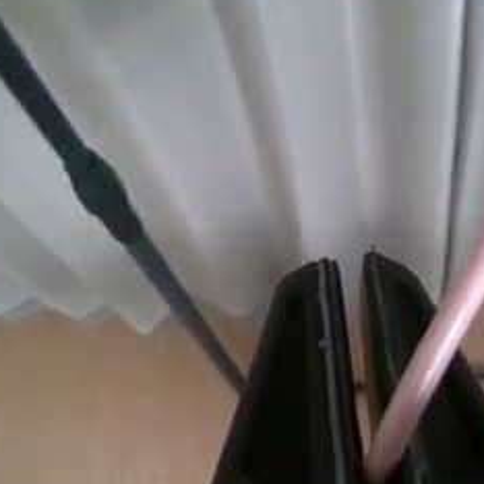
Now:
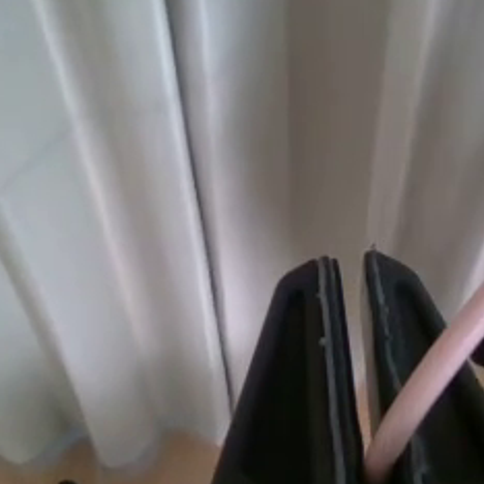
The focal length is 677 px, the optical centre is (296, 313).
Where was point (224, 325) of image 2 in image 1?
[458, 197]
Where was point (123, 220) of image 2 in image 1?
[372, 77]
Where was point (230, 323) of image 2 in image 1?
[465, 197]
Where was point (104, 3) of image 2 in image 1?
out of view
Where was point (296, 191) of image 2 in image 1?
out of view
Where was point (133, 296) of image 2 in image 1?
[367, 162]
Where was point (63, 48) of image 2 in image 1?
out of view
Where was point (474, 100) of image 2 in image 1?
out of view
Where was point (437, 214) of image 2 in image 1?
out of view
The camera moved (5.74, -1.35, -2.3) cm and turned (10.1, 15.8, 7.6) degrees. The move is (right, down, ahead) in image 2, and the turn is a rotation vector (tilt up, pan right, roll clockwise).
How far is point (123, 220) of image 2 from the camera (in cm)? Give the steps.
Match in image 1: (372, 77)
Lens distortion: small
Corrected for the turn = (372, 77) rotated by (-10.1, -15.8, -7.6) degrees = (162, 207)
Parallax in x = 162 - 123 = 39 px
Pixels from centre = 162 - 296 = -134 px
Depth = (focal length * move right - pixels from centre * move ahead) / parallax = (677 * 5.74 - (-134) * (-2.3)) / 39 = (3885.98 - 308.2) / 39 = 3577.78 / 39 = 91.7 cm
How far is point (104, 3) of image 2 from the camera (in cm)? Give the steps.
Match in image 1: out of view, so can't triangulate
Depth by eye ~ 64.3 cm
